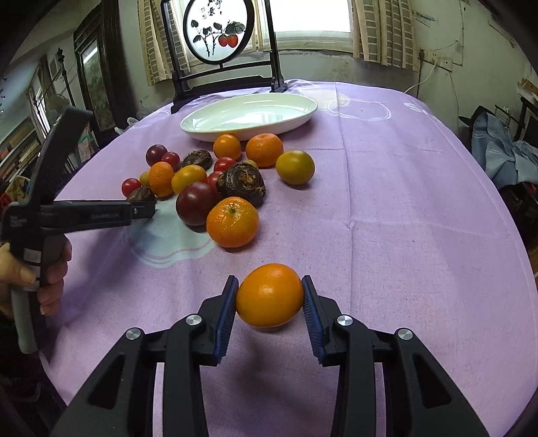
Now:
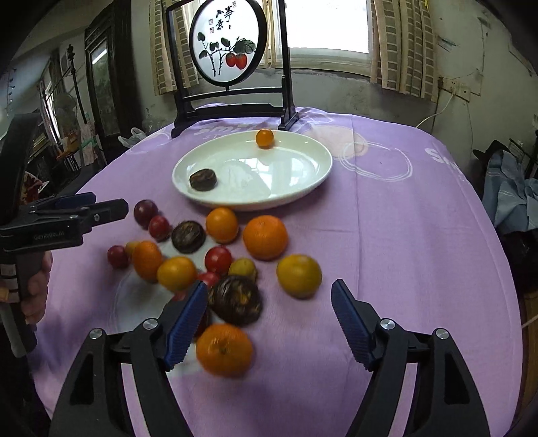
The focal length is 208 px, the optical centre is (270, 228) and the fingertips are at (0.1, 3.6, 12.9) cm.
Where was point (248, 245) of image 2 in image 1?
[251, 156]
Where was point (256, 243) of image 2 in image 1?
[257, 151]
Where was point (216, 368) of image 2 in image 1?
[227, 235]
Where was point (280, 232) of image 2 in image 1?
[276, 141]
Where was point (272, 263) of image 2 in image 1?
[271, 168]
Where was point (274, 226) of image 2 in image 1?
[271, 137]
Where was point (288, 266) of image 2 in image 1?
[285, 157]
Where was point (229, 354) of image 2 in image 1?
[238, 213]
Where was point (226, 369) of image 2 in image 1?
[235, 233]
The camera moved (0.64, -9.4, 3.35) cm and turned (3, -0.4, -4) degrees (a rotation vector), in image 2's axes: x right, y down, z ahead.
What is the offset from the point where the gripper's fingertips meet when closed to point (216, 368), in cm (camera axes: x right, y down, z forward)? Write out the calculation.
Match in image 1: (227, 235)
Lens distortion: too large to triangulate
Depth ≈ 12.3 cm
Right of the camera ≈ -3.9 cm
Down from the camera ≈ 10.3 cm
Offset = (right, down, depth) - fingertips = (-3.9, 10.3, 12.3) - (0.1, 3.6, 12.9) = (-4.0, 6.7, -0.6) cm
Is that point where the fingertips would close? no
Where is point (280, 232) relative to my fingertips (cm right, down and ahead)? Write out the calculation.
Match in image 1: (276, 141)
Lens distortion: too large to triangulate
Depth ≈ 20.2 cm
Right of the camera = (x - centre x) * depth / focal length = (280 - 270) * 20.2 / 208 = 1.0 cm
Down from the camera = (y - centre y) * depth / focal length = (232 - 228) * 20.2 / 208 = 0.4 cm
Offset = (right, down, depth) - fingertips = (1.0, 0.4, 20.2) - (0.1, 3.6, 12.9) = (0.9, -3.2, 7.3) cm
Is that point where the fingertips would close? no
